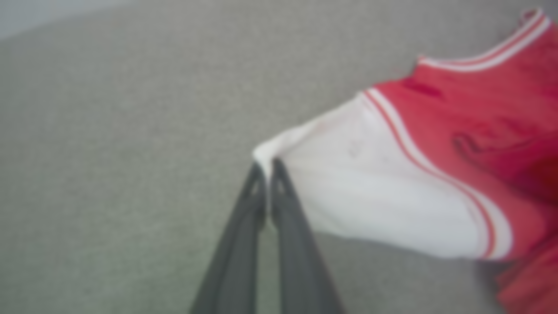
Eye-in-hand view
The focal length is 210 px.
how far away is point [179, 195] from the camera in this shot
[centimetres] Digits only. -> 14.3
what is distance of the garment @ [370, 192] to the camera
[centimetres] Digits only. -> 13.2
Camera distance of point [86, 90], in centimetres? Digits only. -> 18.5
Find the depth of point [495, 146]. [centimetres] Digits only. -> 13.7
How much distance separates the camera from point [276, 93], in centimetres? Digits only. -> 17.5
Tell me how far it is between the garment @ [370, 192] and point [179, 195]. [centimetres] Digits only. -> 12.4
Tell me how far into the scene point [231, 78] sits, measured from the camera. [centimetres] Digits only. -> 18.4
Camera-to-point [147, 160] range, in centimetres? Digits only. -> 15.3
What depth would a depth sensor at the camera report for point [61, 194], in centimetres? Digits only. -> 14.4
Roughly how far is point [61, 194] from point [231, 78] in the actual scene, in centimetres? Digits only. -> 15.2
